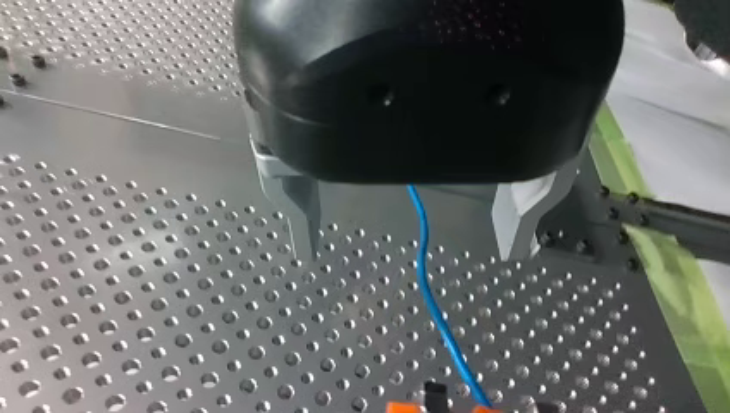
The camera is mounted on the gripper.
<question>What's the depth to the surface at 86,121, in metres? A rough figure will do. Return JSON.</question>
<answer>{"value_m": 0.39}</answer>
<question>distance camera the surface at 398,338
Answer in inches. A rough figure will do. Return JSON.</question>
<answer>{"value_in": 13}</answer>
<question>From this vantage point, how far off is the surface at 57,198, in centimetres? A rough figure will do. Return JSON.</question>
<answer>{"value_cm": 34}</answer>
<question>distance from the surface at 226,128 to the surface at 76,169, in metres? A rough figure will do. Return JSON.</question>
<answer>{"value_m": 0.11}</answer>
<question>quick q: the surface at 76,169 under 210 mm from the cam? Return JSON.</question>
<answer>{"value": false}</answer>
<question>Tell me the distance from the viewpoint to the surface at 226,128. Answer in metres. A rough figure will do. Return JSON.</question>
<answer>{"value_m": 0.42}</answer>
